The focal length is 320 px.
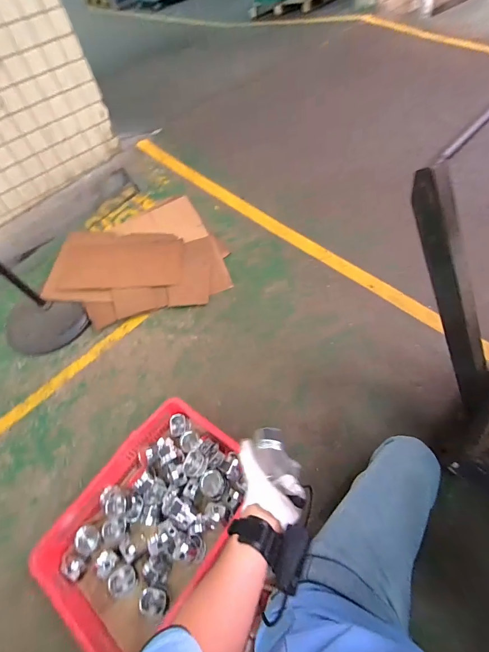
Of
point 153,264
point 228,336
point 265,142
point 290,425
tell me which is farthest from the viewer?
point 265,142

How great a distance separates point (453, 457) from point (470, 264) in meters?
1.126

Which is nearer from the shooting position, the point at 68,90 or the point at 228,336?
the point at 228,336

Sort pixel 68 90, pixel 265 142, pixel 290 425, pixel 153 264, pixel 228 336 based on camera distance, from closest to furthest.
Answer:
pixel 290 425, pixel 228 336, pixel 153 264, pixel 68 90, pixel 265 142

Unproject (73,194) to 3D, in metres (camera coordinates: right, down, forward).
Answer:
(-1.089, -0.833, 2.046)

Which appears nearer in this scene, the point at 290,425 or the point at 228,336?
the point at 290,425

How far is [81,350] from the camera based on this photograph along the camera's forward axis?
1.494 meters

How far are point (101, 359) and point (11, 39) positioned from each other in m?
1.638

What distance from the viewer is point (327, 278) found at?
153.4cm

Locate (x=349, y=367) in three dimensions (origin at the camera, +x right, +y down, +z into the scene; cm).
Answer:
(45.2, 17.8, 139.1)

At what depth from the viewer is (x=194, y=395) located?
4.260ft

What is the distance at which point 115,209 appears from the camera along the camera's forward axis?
6.497ft

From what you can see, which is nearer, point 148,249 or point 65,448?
point 65,448

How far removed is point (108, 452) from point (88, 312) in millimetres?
676

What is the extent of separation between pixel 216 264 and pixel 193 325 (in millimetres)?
353

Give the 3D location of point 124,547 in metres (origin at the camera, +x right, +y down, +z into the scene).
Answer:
(-0.365, 0.672, 0.977)

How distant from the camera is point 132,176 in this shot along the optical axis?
2059 millimetres

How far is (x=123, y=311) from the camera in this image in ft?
5.058

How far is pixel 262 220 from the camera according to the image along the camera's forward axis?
188.6cm

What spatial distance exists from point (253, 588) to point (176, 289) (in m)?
1.331

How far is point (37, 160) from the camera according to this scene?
6.230 feet

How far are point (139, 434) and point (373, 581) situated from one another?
0.845 meters

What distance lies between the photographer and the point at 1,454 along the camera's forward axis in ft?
4.170
